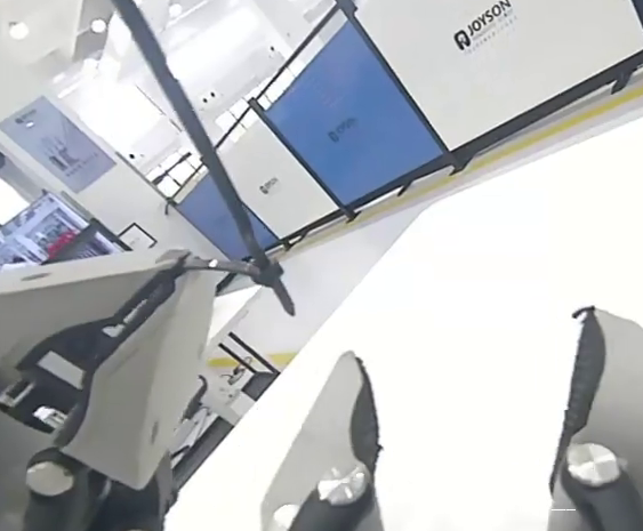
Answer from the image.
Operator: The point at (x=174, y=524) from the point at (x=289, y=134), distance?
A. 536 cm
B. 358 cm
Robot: B. 358 cm
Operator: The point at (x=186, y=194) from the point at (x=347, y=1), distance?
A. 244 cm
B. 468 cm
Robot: A. 244 cm
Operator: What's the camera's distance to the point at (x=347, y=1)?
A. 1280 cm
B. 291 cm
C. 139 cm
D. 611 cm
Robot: B. 291 cm
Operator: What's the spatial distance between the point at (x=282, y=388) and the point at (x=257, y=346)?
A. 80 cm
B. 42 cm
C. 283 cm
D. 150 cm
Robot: C. 283 cm
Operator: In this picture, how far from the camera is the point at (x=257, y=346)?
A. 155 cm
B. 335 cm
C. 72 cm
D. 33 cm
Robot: B. 335 cm
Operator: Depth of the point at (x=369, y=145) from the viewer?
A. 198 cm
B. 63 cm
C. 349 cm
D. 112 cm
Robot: C. 349 cm
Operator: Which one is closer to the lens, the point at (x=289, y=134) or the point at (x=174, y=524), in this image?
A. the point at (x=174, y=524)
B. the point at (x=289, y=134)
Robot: A. the point at (x=174, y=524)
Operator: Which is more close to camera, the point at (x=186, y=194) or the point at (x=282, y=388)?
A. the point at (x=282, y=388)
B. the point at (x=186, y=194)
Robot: A. the point at (x=282, y=388)
